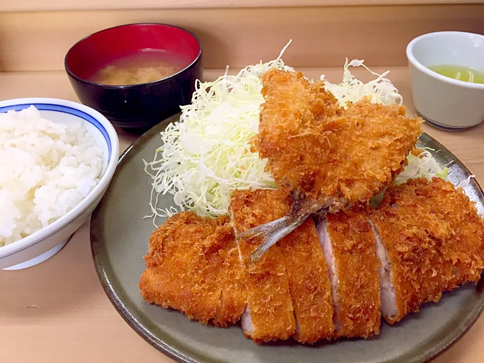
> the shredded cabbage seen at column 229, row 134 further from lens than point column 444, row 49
No
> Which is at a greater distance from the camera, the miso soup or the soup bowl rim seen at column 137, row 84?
The miso soup
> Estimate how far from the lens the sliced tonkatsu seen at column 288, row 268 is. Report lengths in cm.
29.3 centimetres
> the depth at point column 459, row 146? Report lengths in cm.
41.8 centimetres
